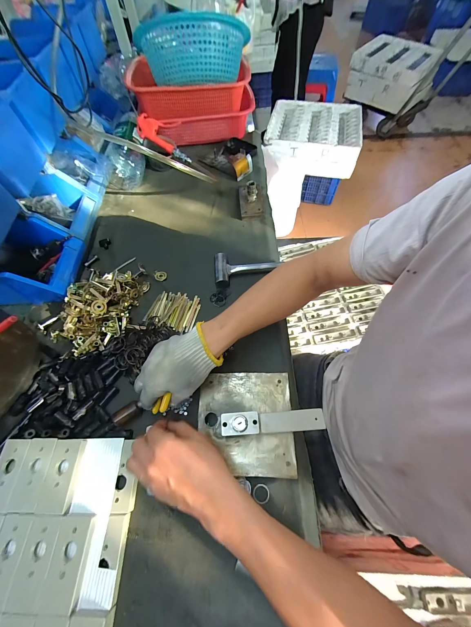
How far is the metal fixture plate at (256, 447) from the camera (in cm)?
37.9
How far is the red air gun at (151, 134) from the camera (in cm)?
70.4
